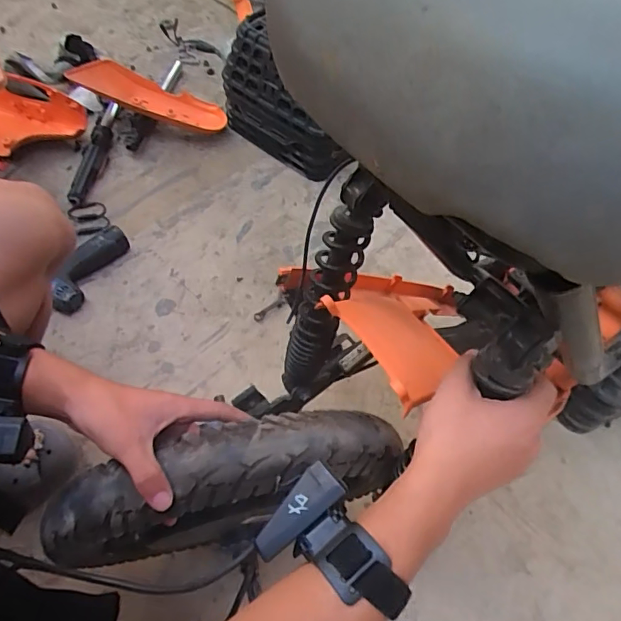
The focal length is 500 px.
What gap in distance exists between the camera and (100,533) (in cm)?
40.1

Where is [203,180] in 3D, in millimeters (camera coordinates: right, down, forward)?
(-232, -284, 1083)

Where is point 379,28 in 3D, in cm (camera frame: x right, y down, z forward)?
(3.8, -15.6, 27.5)

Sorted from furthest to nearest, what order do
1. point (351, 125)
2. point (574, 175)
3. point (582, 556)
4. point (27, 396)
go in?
point (582, 556)
point (27, 396)
point (351, 125)
point (574, 175)

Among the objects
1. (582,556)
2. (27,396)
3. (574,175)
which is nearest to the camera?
(574,175)

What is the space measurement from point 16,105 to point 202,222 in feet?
1.622

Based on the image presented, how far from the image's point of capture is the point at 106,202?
102.1cm

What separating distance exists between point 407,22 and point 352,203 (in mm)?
200

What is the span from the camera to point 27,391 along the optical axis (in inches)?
15.48

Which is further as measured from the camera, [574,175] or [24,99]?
[24,99]

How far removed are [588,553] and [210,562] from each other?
56.0 centimetres

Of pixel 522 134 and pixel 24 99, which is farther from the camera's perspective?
pixel 24 99

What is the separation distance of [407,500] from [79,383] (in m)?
0.271

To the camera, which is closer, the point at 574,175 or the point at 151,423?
the point at 574,175

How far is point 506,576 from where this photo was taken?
2.376 feet

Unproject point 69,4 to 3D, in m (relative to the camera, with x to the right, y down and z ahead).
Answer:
(-0.649, -0.825, 1.341)

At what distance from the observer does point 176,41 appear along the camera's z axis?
128.7cm

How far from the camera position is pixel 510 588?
28.19 inches

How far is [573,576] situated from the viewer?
0.727 m

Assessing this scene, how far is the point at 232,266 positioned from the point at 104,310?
0.810ft

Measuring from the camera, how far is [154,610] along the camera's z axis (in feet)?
2.279

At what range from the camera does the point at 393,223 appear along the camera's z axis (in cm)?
104.0

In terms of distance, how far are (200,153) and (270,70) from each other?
257 millimetres
